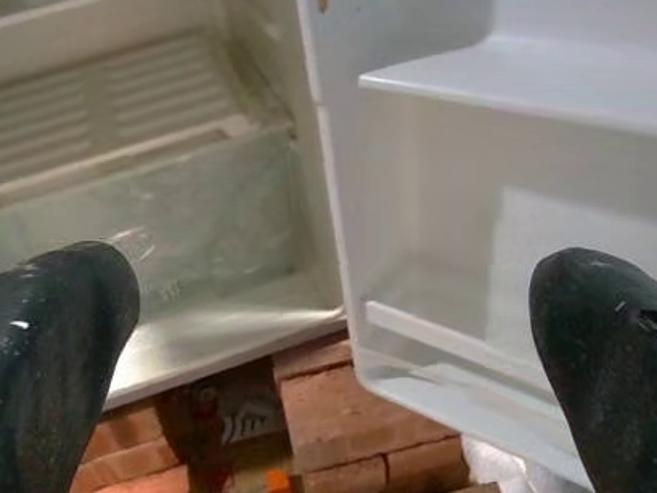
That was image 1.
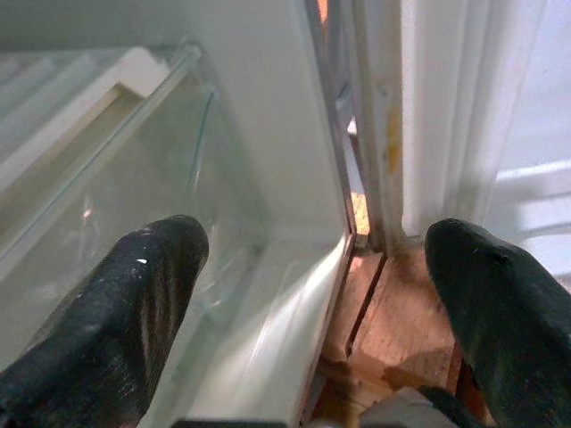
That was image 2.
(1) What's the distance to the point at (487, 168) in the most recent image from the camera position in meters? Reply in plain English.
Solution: Looks like 0.231 m.
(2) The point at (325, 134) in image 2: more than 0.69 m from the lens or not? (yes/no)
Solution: No.
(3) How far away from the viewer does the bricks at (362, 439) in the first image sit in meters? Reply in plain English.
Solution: It's roughly 0.766 m from the lens.
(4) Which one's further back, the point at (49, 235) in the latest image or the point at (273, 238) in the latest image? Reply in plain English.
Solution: The point at (273, 238) in the latest image.
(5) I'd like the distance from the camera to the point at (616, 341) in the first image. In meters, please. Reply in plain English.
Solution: I'd say 0.081 m.
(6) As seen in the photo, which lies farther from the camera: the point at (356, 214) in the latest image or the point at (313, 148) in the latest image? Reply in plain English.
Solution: Farther: the point at (356, 214) in the latest image
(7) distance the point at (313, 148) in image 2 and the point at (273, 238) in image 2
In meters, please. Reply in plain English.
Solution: Straight line: 0.126 m.
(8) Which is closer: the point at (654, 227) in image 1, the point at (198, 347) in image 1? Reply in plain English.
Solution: I'd say the point at (654, 227) in image 1.
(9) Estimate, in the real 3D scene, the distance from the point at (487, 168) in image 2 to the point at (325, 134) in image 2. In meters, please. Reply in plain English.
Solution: Just about 0.120 m.
